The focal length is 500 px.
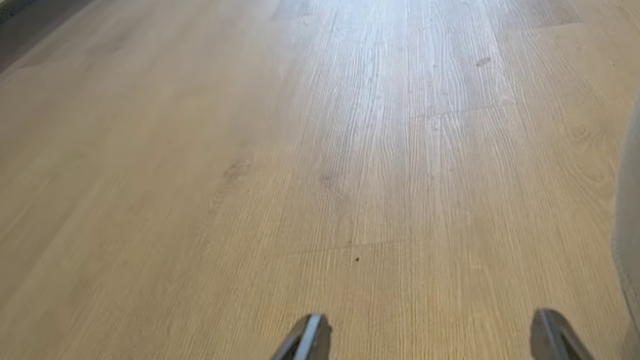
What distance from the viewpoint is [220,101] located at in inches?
44.40

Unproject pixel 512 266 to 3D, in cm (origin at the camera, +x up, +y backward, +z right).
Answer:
(-9.8, -55.0, 22.0)

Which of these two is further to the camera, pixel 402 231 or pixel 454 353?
pixel 402 231

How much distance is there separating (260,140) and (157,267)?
0.309 meters

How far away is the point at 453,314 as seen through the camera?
520mm

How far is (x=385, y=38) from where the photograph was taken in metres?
1.201

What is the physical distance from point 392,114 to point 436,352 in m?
0.510

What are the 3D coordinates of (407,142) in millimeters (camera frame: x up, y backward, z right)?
(60, -823, 141)

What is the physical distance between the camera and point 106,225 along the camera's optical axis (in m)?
0.858

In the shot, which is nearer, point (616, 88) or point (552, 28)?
point (616, 88)

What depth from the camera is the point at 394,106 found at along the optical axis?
93.2cm

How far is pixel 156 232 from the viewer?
803 mm

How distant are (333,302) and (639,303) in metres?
0.347

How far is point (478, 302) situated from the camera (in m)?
0.523

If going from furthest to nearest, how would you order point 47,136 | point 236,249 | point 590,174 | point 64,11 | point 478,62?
point 64,11 > point 47,136 > point 478,62 > point 236,249 > point 590,174

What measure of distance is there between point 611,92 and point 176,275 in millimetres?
718

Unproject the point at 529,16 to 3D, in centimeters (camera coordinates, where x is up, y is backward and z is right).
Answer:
(36.3, -110.4, 46.0)

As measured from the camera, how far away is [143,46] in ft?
5.085

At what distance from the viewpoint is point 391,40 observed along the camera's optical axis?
1183 millimetres

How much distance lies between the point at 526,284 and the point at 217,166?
572mm

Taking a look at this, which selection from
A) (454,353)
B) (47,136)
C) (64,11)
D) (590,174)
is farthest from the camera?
(64,11)

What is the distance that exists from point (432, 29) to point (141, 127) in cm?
65.5

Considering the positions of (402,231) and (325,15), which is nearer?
(402,231)
